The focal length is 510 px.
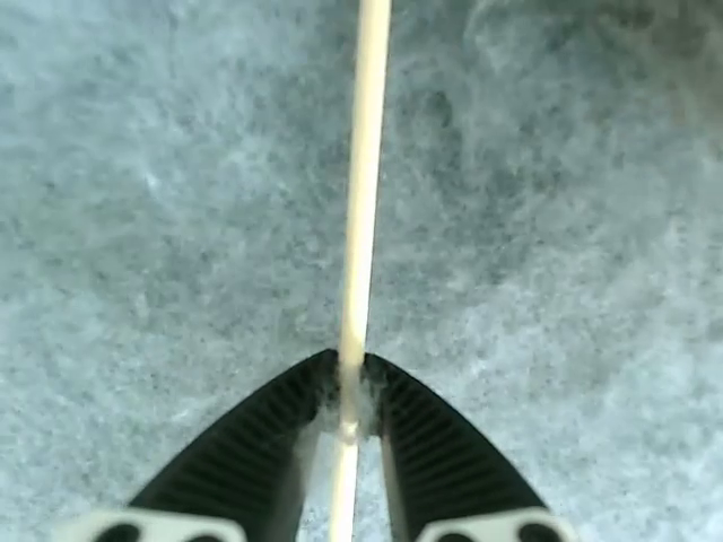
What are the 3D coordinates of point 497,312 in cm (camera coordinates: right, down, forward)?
(3.1, 1.0, 12.9)

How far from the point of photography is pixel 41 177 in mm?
115

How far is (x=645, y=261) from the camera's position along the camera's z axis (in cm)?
12.5

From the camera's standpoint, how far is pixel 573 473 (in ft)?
0.483

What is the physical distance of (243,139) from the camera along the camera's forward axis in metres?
0.113

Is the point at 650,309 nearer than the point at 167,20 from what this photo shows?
No

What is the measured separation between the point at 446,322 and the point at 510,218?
0.031m

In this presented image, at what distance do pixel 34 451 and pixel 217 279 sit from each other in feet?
0.256

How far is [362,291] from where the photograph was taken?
121 mm

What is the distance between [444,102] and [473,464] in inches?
2.91

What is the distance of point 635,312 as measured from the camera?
0.130 m

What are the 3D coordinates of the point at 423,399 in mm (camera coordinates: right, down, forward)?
(10, 27, 109)

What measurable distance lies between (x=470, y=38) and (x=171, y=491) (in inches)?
3.99

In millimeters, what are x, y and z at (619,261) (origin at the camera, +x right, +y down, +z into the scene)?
(60, -3, 125)

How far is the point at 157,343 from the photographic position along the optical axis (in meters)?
0.131

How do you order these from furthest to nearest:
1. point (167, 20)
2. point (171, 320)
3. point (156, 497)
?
point (171, 320) → point (167, 20) → point (156, 497)

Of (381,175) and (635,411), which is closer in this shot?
(381,175)

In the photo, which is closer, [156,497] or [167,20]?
[156,497]

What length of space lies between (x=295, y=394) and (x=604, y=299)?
8.0cm

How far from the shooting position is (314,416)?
0.351 ft

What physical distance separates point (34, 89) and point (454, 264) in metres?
0.101

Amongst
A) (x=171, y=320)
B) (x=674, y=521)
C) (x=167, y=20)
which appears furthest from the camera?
(x=674, y=521)

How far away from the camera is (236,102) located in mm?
110
